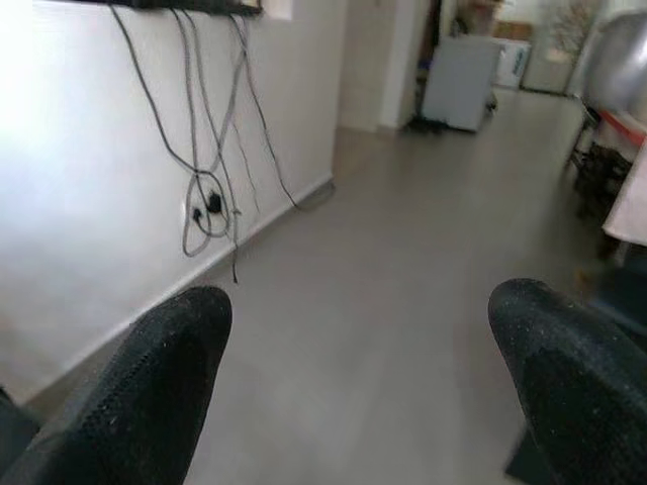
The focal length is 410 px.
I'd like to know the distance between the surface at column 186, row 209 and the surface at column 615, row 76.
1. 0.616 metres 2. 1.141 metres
2
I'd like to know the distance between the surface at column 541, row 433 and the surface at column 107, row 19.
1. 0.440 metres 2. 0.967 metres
2
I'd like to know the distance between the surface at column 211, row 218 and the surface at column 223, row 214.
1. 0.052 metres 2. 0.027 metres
1
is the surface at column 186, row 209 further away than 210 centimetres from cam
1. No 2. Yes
1
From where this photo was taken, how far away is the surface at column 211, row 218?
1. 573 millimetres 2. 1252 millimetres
2
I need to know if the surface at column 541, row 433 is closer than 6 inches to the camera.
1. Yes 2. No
1
